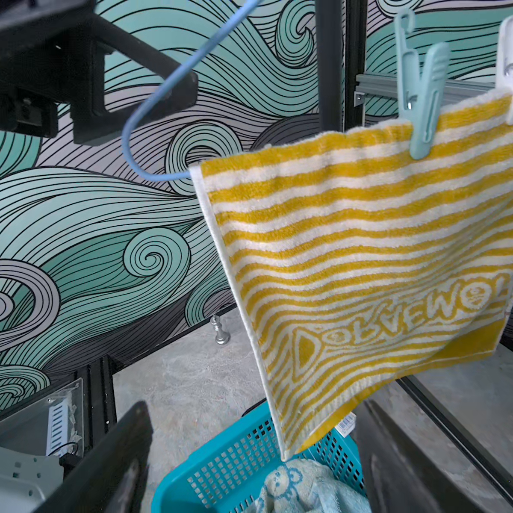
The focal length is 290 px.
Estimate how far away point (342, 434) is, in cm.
36.8
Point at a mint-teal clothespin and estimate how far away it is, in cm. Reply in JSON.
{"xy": [418, 89], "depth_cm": 16.2}
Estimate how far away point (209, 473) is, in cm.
41.2
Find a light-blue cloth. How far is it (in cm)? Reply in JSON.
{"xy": [301, 488], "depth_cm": 40.3}
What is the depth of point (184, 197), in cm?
59.3
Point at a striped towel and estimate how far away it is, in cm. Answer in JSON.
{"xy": [375, 250], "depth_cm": 20.6}
